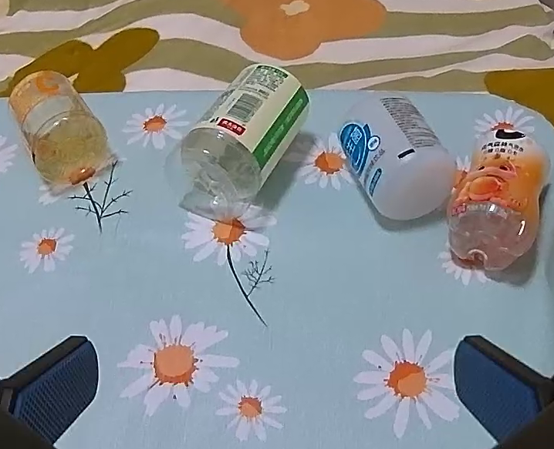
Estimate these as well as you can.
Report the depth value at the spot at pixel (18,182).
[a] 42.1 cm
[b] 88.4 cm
[a]
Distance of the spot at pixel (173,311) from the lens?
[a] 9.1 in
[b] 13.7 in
[b]
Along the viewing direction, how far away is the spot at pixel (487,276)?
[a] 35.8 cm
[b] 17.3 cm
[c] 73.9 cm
[a]
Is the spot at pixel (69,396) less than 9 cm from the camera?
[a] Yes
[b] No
[b]
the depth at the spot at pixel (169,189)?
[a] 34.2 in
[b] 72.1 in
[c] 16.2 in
[c]
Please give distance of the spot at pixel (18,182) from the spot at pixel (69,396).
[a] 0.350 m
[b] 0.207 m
[a]
